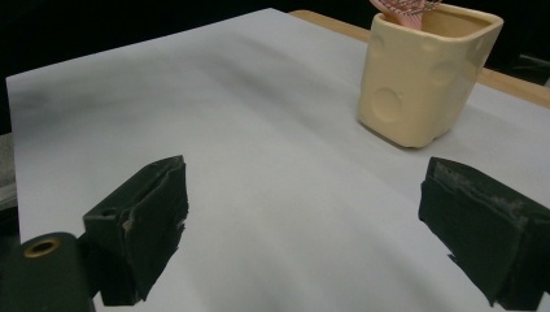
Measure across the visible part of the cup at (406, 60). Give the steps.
Real size ≈ 10.2 cm
Endpoints: (368, 42), (470, 91)
Apparent size = √((470 − 368)² + (91 − 42)²) = 113 px
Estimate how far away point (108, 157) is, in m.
0.285
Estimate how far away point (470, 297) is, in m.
0.175
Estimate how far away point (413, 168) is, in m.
0.258
